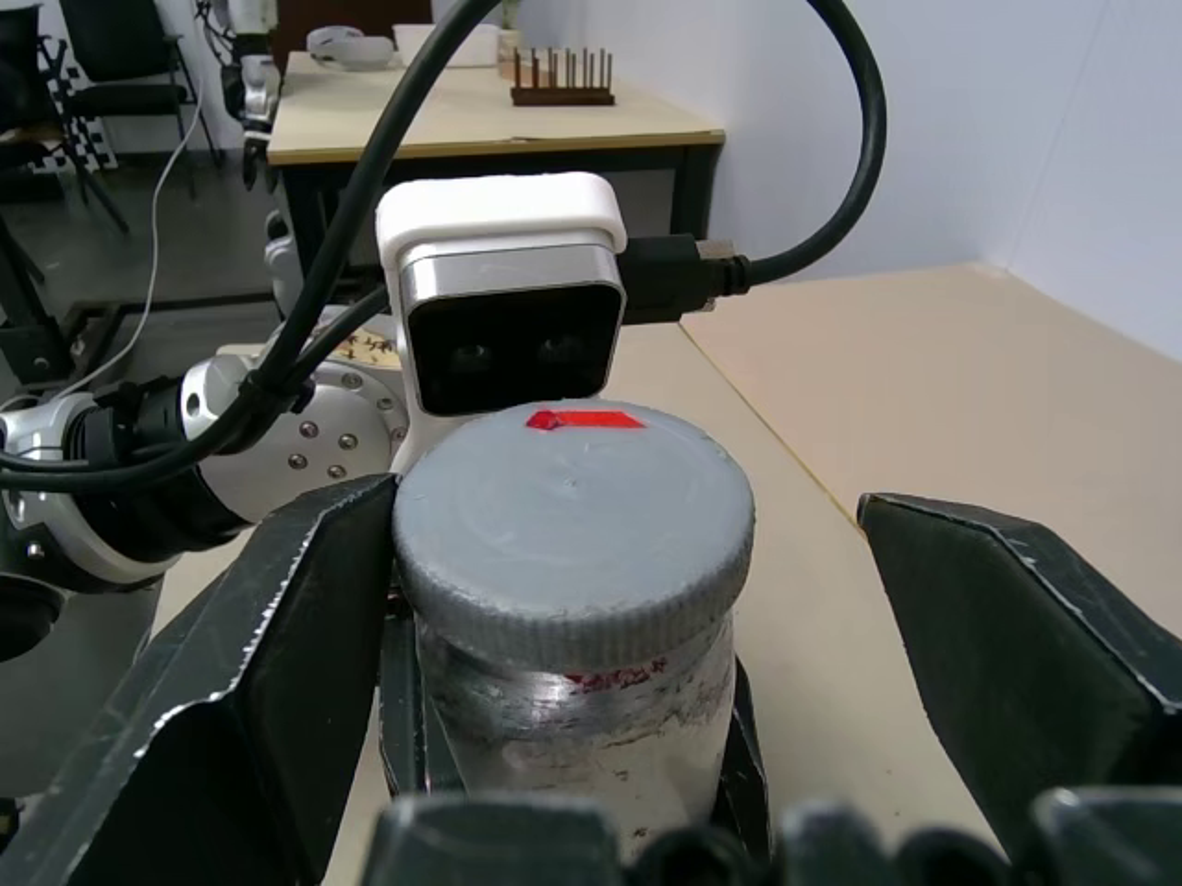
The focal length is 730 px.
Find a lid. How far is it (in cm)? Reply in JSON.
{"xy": [573, 536], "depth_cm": 8.5}
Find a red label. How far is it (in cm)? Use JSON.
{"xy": [543, 419], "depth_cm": 10.9}
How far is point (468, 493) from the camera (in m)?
0.093
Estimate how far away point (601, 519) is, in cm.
8.8
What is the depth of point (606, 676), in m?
0.080
